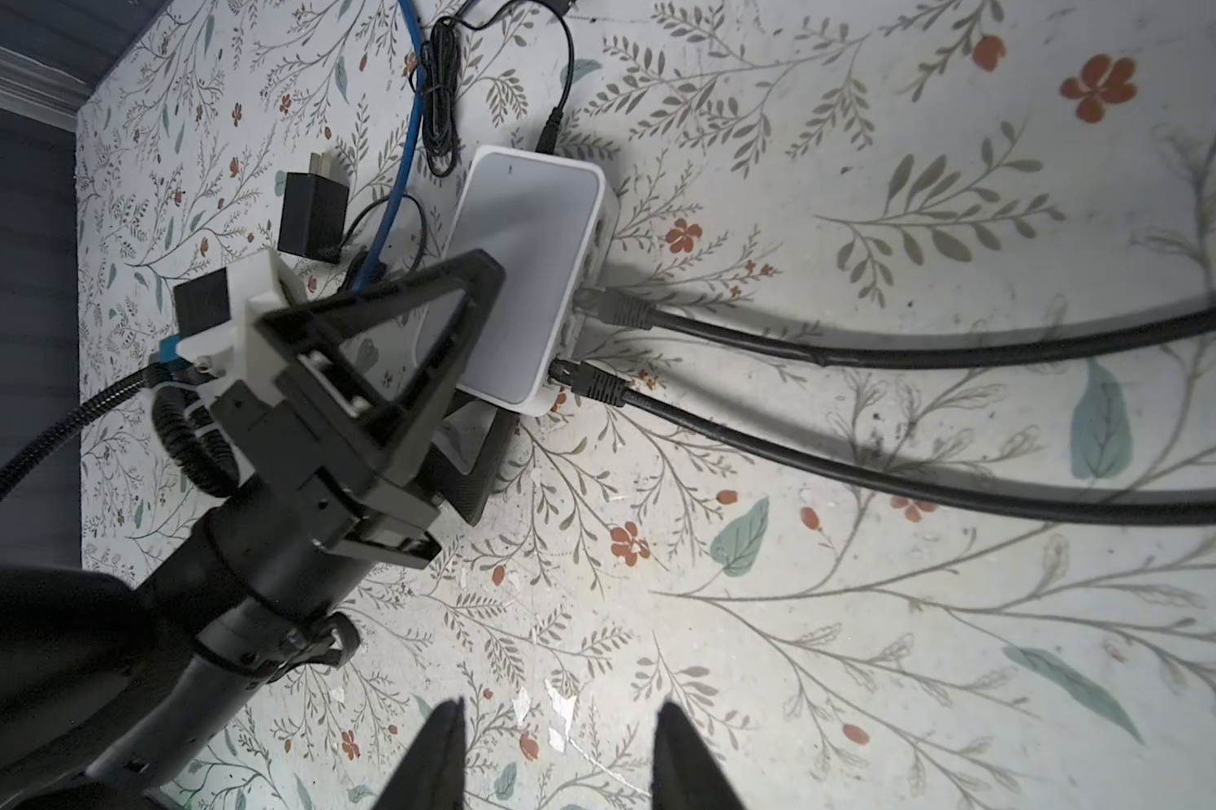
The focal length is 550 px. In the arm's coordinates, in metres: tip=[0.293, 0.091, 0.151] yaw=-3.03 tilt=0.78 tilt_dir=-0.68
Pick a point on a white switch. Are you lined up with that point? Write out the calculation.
White switch: at (523, 283)
Going straight down, the gripper lands at: (760, 577)
Error right in the picture ≈ -0.095 m
Error up in the picture ≈ 0.117 m
Picture right, in the arm's axes = (cos(yaw), sin(yaw)) = (cos(-3.03), sin(-3.03)) = (-0.994, -0.111)
Picture up, in the arm's axes = (-sin(yaw), cos(yaw)) = (0.111, -0.994)
Move = error right · picture right + error up · picture up = -0.095 · (-0.994, -0.111) + 0.117 · (0.111, -0.994) = (0.107, -0.106) m
New position = tip + move = (0.293, 0.091) + (0.107, -0.106) = (0.400, -0.015) m
Length of the move = √(0.107² + (-0.106)²) = 0.151 m
Lined up (within 0.02 m)? 0.151 ≥ 0.02, so no
